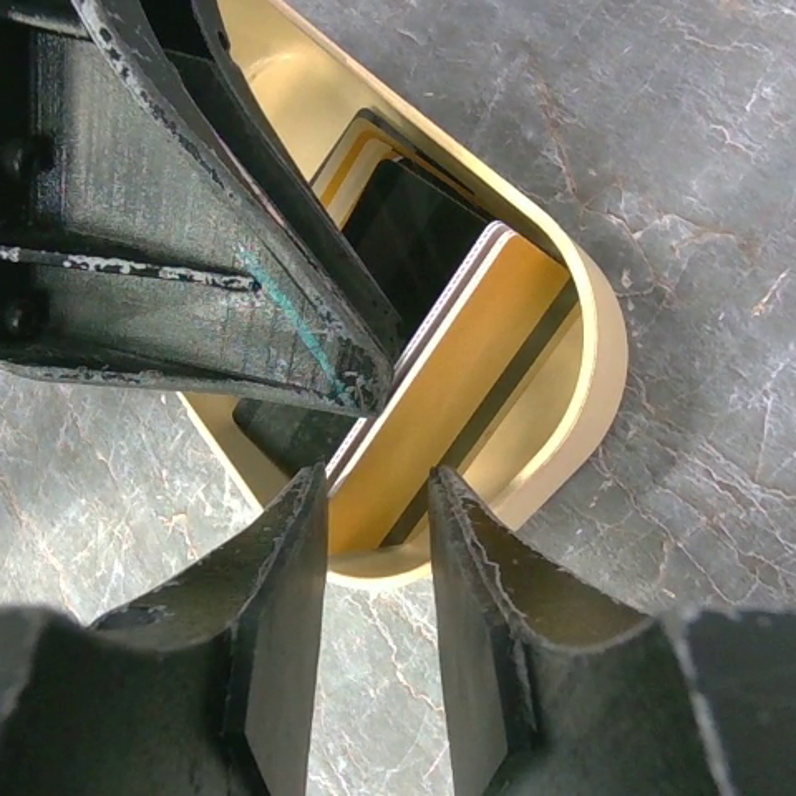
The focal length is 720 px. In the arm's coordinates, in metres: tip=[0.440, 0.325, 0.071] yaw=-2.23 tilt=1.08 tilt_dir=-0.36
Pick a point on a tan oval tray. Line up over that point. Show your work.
Tan oval tray: at (297, 70)
Spot straight below the gripper: (402, 481)
Offset right in the image ≈ -0.061 m
Offset up in the image ≈ 0.137 m
Image right, in the arm's axes = (cos(yaw), sin(yaw)) = (cos(-2.23), sin(-2.23)) = (-0.612, -0.790)
Image up, in the arm's axes = (-sin(yaw), cos(yaw)) = (0.790, -0.612)
Move = offset right × image right + offset up × image up = -0.061 × (-0.612, -0.790) + 0.137 × (0.790, -0.612) = (0.146, -0.036) m
New position = tip + move = (0.440, 0.325) + (0.146, -0.036) = (0.586, 0.289) m
Distance to move = √(0.146² + (-0.036)²) = 0.150 m
Lined up to begin with (within 0.02 m)? 0.150 ≥ 0.02, so no
